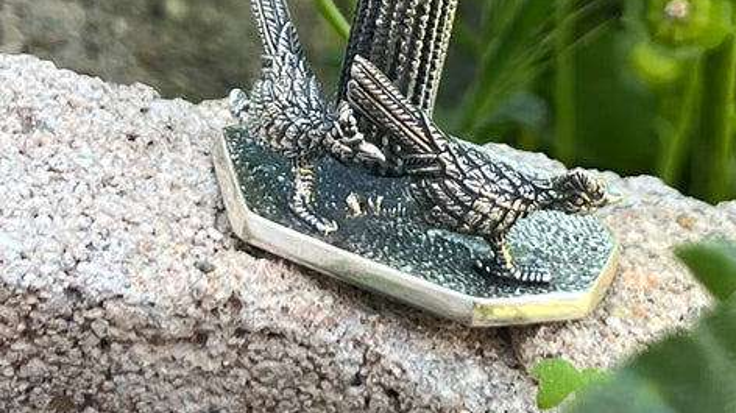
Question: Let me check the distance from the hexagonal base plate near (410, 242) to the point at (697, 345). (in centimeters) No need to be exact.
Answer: 3 cm or so.

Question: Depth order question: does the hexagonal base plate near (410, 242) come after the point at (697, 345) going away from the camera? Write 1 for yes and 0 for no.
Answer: 1

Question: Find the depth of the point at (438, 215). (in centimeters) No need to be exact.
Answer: Approximately 13 cm.

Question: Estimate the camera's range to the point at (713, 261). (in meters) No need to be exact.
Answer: Somewhere near 0.11 m.

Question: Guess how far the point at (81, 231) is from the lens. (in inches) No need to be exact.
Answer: Close to 5 in.

